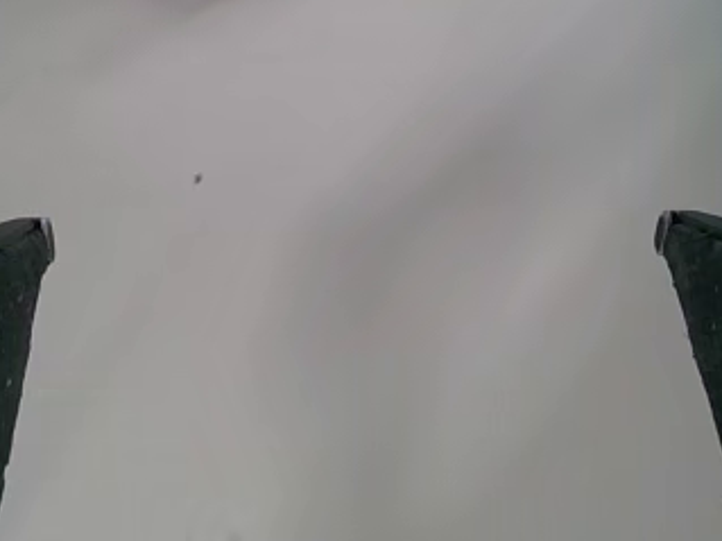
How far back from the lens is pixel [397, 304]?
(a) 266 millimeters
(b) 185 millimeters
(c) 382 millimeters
(b)
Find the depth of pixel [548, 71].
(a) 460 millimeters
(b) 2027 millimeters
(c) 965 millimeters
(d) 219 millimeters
(d)
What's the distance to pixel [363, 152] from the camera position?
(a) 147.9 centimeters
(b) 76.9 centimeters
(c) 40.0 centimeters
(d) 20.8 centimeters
(d)
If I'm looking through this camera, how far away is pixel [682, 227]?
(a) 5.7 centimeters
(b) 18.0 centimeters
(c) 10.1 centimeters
(c)
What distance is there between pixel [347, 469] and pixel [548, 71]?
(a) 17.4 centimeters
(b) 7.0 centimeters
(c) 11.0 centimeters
(c)
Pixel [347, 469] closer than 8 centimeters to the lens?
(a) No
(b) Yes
(a)
